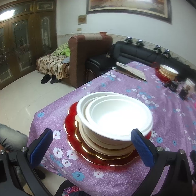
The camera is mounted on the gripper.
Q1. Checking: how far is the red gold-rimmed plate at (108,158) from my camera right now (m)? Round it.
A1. 0.14 m.

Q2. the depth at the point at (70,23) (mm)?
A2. 1952 mm.

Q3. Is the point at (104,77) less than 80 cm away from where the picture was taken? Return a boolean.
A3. True

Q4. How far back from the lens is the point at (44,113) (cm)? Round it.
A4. 24 cm.

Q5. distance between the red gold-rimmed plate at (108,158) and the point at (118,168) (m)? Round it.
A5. 0.04 m.

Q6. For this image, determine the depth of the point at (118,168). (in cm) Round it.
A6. 14 cm.

